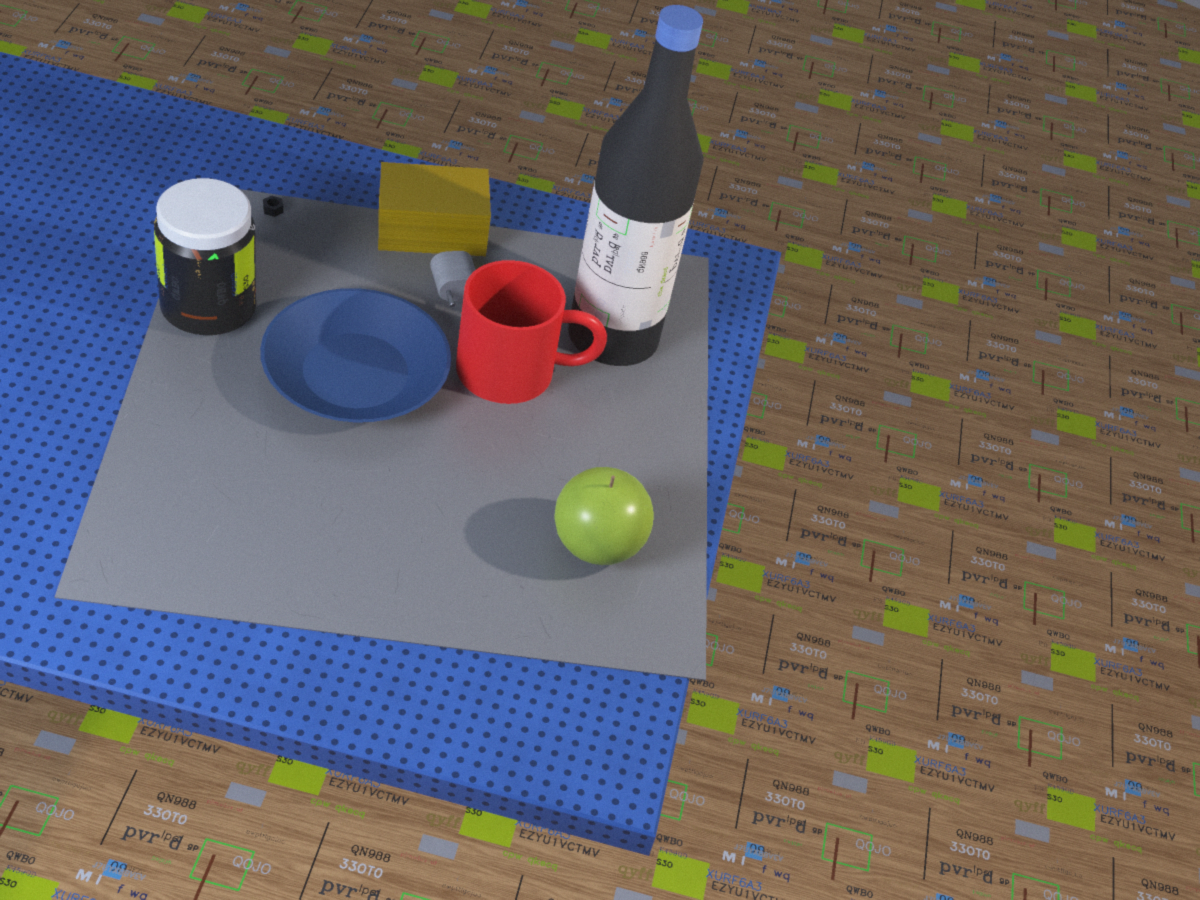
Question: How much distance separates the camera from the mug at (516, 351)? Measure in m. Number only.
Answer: 1.20

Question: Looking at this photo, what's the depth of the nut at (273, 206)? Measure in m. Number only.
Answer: 1.35

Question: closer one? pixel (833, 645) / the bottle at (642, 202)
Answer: bottle at (642, 202)

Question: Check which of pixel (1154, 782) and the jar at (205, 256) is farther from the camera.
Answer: pixel (1154, 782)

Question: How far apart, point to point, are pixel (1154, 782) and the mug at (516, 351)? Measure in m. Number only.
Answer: 1.20

